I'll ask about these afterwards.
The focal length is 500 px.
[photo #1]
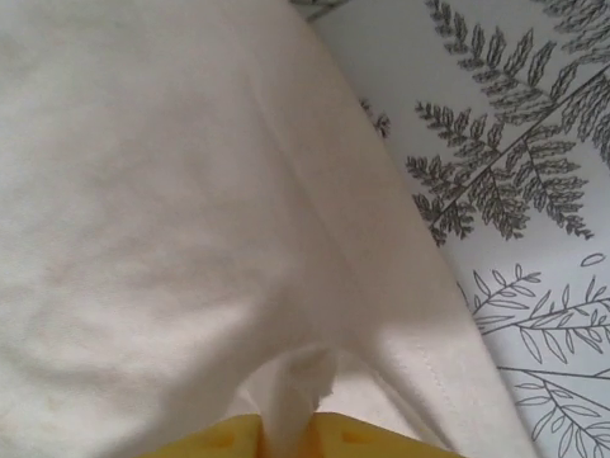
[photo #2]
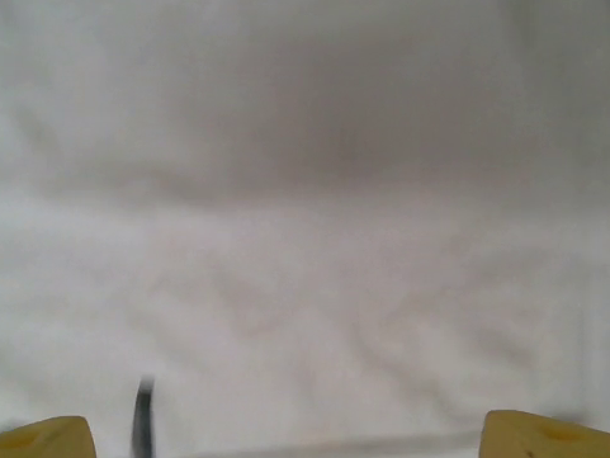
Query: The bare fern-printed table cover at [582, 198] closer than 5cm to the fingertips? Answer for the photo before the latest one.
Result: No
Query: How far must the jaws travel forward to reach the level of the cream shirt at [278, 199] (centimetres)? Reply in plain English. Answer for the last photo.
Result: Roughly 14.6cm.
